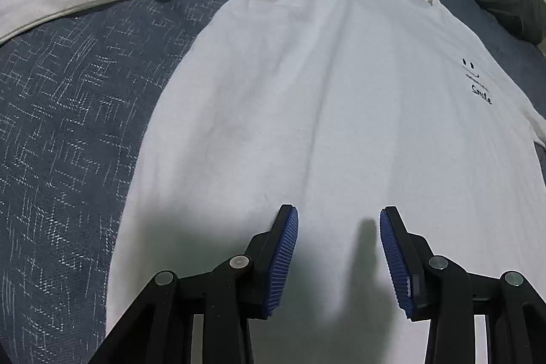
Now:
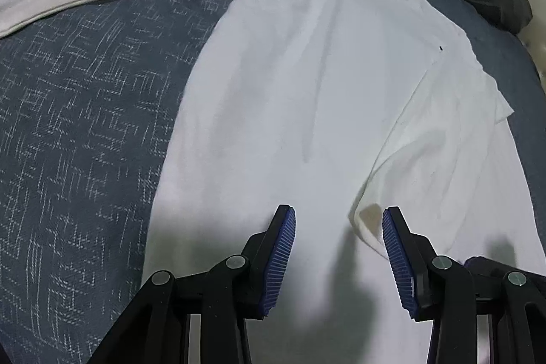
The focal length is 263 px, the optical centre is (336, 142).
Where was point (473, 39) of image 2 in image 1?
[493, 50]
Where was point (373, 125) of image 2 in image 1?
[382, 159]
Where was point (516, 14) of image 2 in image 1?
[537, 24]
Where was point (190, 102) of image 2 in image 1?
[154, 136]
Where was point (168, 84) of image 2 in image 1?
[133, 113]
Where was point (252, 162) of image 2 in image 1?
[225, 212]
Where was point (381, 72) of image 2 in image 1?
[395, 91]
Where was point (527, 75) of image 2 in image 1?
out of view
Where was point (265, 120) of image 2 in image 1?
[245, 159]
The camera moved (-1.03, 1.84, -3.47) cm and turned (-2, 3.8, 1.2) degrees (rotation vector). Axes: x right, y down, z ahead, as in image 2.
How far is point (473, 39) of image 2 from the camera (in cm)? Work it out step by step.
Same point in image 1: (493, 50)
Lens distortion: too large to triangulate
Estimated depth ≈ 56.0 cm
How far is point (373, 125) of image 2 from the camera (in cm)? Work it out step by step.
Same point in image 1: (382, 159)
Lens distortion: small
Without the rotation = (382, 159) rotated by (2, -3.8, -1.2) degrees = (364, 149)
Shift in y = 149 - 125 = 24 px
Pixels from centre = 149 - 142 = 7 px
Depth = (focal length · move down - pixels from centre · move ahead) / shift = (263 · 1.84 - 7 · (-3.47)) / 24 = (483.92 - (-24.29)) / 24 = 508.21 / 24 = 21.2 cm
